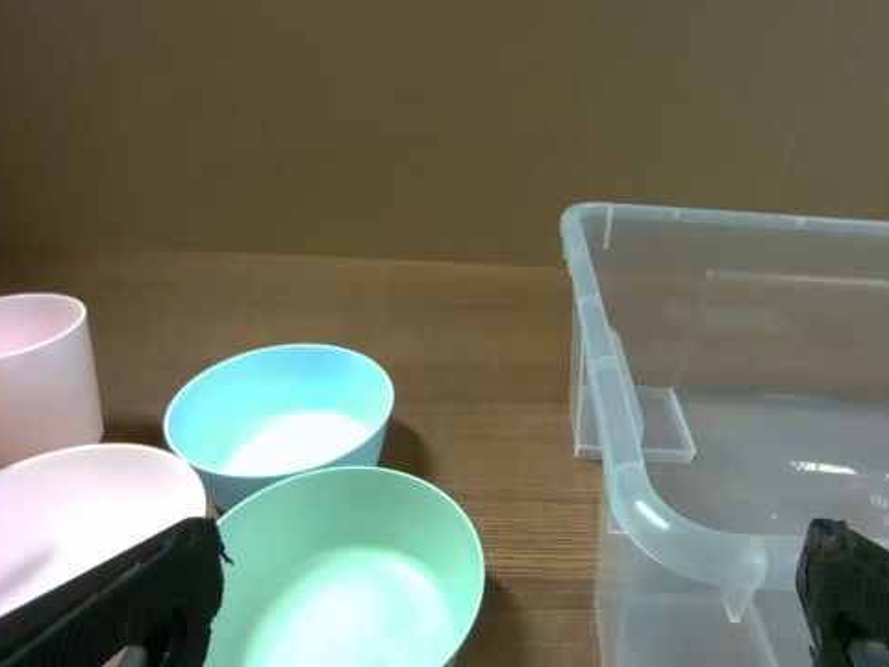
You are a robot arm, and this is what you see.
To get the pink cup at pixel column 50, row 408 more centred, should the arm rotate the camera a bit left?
Yes.

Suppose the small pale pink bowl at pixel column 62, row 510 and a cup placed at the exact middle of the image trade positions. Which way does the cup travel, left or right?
Left.

